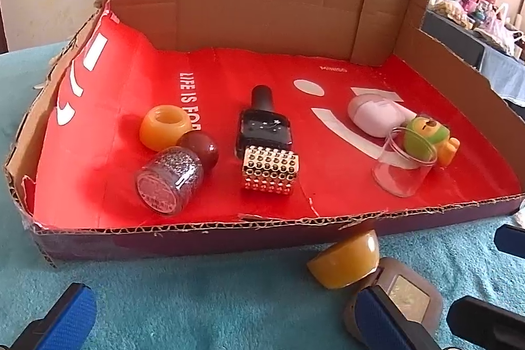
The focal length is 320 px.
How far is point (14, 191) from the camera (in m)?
0.10
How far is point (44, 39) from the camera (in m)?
1.15
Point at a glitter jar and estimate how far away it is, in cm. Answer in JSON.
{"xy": [173, 174], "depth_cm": 15.7}
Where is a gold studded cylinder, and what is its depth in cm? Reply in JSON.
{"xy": [270, 169], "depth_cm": 16.8}
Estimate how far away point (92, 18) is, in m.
0.21
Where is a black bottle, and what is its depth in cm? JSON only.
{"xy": [261, 128], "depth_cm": 19.4}
